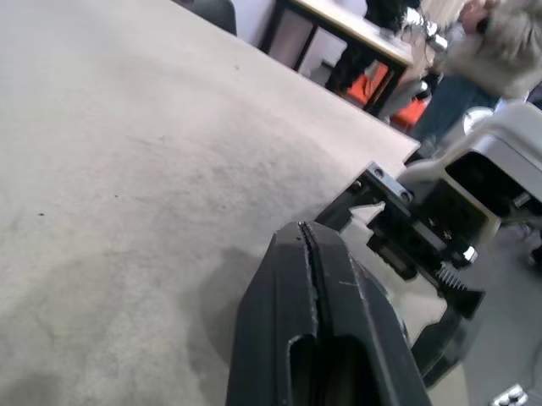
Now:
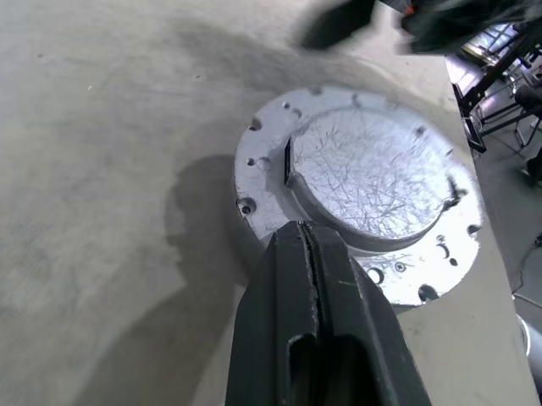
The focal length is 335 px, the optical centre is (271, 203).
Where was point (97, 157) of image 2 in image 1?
[150, 281]
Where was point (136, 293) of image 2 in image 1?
[173, 393]
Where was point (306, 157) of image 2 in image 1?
hidden
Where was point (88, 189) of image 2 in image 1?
[143, 308]
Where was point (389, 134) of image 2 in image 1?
hidden
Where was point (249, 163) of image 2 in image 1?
hidden
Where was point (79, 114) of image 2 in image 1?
[138, 245]
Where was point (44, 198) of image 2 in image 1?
[114, 315]
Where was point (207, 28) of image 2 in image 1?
[233, 160]
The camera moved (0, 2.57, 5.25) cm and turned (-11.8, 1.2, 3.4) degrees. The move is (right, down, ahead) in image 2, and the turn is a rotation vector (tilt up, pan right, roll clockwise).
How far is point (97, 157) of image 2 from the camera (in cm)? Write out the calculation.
In image 1: (150, 281)
Lens distortion: small
With the camera's turn undone = (150, 281) rotated by (11.8, -1.2, -3.4) degrees = (148, 218)
Shift in y = 218 − 157 = 61 px
Pixels from centre = 218 − 203 = 15 px
Depth = (focal length × move down − pixels from centre × move ahead) ÷ shift = (335 × 2.57 − 15 × 5.25) ÷ 61 = (860.95 − 78.75) ÷ 61 = 782.2 ÷ 61 = 12.8 cm
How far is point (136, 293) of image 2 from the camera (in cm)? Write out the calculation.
In image 1: (173, 393)
Lens distortion: small
With the camera's turn undone = (173, 393) rotated by (11.8, -1.2, -3.4) degrees = (183, 316)
Shift in x = 183 − 136 = 47 px
Pixels from centre = 183 − 271 = -88 px
Depth = (focal length × move right − pixels from centre × move ahead) ÷ shift = (335 × 0 − (-88) × 5.25) ÷ 47 = (0 − (-462)) ÷ 47 = 462 ÷ 47 = 9.8 cm
